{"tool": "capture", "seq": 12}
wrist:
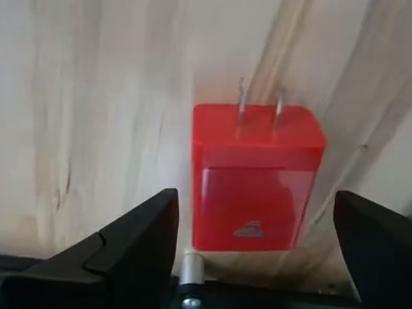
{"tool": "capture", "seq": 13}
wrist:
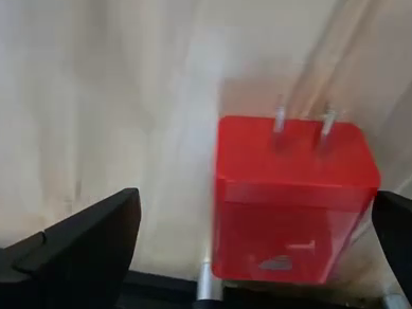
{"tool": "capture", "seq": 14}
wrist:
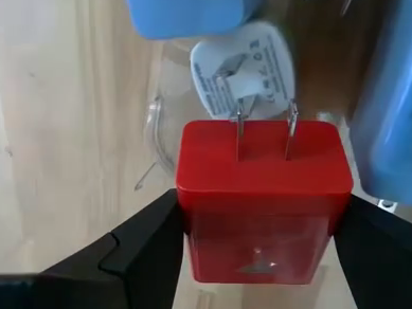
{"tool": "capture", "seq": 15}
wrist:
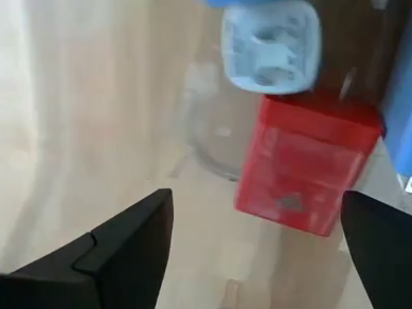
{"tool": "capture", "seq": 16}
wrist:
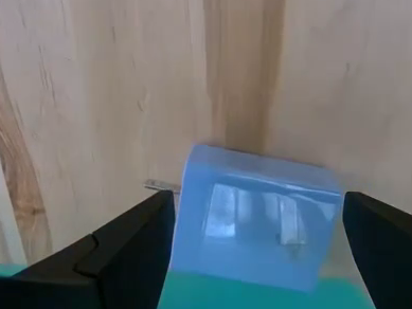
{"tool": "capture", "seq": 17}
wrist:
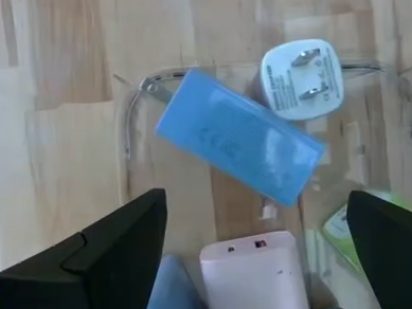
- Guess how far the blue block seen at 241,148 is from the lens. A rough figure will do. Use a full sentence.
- Measured from the camera, the blue block seen at 241,148 is 12 cm away.
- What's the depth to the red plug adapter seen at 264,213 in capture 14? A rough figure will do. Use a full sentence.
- From the lens, the red plug adapter seen at 264,213 in capture 14 is about 9 cm away.
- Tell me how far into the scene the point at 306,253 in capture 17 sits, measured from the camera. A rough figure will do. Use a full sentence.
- As far as I can tell, the point at 306,253 in capture 17 is 17 cm from the camera.
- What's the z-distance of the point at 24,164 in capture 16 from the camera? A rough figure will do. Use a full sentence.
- The distance between the lens and the point at 24,164 in capture 16 is 17 cm.
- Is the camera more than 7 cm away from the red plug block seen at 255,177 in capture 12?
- yes
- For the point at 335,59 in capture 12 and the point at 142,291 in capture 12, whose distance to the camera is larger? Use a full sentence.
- Of the two, the point at 335,59 in capture 12 and the point at 142,291 in capture 12, the farther is the point at 335,59 in capture 12.
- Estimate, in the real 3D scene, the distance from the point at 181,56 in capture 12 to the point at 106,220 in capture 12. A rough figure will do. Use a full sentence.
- Between the point at 181,56 in capture 12 and the point at 106,220 in capture 12, the distance is 9 cm.
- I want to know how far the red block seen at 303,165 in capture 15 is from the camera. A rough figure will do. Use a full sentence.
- Relative to the camera, the red block seen at 303,165 in capture 15 sits at a depth of 14 cm.
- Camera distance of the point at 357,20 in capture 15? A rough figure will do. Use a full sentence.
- From where the picture was taken, the point at 357,20 in capture 15 is about 13 cm away.
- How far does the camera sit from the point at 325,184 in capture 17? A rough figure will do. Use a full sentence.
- The camera sees the point at 325,184 in capture 17 at a depth of 17 cm.
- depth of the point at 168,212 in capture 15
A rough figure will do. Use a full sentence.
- The distance from the camera to the point at 168,212 in capture 15 is 10 cm.
